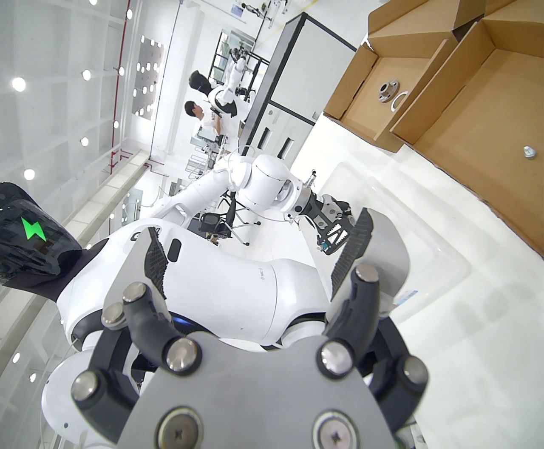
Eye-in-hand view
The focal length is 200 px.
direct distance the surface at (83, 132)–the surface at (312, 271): 5.98 m
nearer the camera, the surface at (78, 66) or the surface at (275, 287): The surface at (275, 287)
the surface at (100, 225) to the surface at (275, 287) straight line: 5.97 m
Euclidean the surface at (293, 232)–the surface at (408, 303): 2.17 m
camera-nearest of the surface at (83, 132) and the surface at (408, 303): The surface at (408, 303)
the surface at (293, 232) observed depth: 2.50 m
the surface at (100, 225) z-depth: 4.98 m
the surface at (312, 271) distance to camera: 0.60 m
